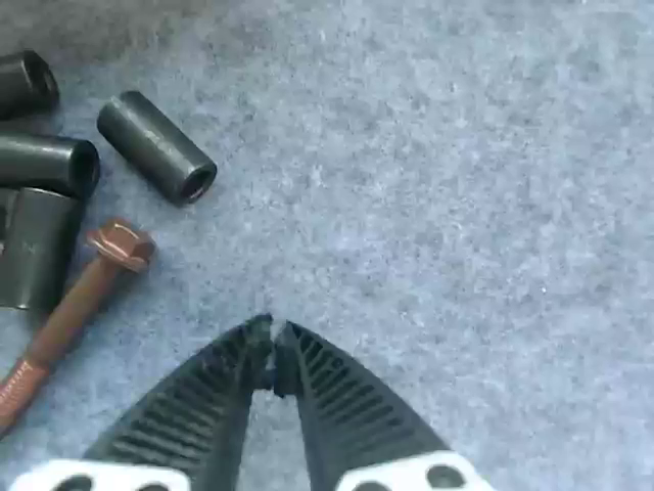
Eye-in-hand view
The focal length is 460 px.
What is the true length of the black sleeve at 155,145, not its size in pixels? (in cm) Leave out the unit. Answer: 3.8
I need the width of the black sleeve at 155,145. (in cm) Leave out the unit. Answer: 1.7
What's the distance between the hex-headed bolt at 76,307 and the black sleeve at 155,145? (in cm) Leave out the unit. Answer: 5.0
